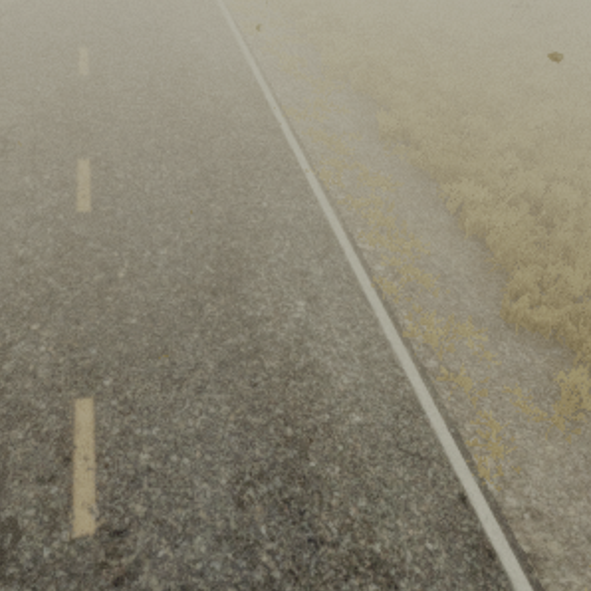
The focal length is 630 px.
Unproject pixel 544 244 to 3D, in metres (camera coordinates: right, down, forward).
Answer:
(4.08, -0.83, 10.04)

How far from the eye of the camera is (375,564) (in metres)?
5.54

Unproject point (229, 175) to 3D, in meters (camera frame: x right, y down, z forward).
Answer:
(-1.05, -1.97, 10.48)

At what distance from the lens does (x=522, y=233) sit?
10.0 meters

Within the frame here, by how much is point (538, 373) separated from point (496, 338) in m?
0.74

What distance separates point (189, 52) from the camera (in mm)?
14603

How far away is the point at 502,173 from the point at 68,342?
28.4ft

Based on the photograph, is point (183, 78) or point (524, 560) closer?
point (524, 560)

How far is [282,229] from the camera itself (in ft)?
31.1

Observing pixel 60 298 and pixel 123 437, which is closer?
pixel 123 437

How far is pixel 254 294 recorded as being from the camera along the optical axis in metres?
8.19

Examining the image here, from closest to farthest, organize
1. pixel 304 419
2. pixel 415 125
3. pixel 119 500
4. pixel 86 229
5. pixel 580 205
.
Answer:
pixel 119 500
pixel 304 419
pixel 86 229
pixel 580 205
pixel 415 125

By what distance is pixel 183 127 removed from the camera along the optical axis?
37.9 feet

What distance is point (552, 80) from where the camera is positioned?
628 inches

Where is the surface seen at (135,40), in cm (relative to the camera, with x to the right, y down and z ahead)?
(-356, -579, 1464)

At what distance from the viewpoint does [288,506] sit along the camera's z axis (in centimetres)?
587

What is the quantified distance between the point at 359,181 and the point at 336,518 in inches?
270

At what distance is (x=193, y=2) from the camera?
1766 centimetres

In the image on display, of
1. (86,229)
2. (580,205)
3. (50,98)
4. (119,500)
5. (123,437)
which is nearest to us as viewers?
(119,500)

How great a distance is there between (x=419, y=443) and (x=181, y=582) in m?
2.76

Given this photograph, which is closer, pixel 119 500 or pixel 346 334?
pixel 119 500

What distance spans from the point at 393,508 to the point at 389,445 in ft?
2.47

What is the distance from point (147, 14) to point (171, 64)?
10.8ft
